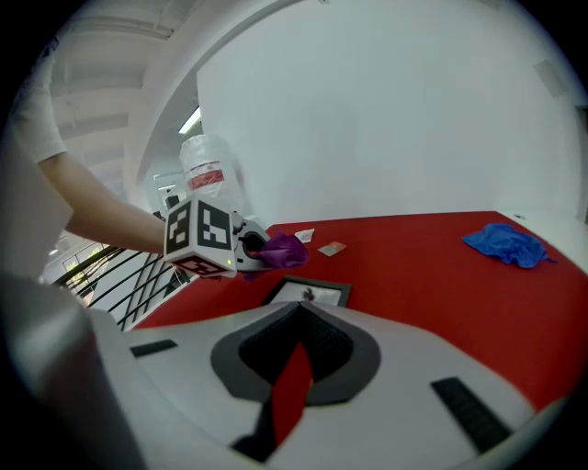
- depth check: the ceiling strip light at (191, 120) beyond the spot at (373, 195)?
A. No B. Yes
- B
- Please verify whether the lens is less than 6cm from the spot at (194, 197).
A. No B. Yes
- A
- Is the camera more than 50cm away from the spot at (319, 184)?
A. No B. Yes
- B
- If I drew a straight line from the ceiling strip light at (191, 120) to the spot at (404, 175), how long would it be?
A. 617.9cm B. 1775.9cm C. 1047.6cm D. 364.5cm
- D
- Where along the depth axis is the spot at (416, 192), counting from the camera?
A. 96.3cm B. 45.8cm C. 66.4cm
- B
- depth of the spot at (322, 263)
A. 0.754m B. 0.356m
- B
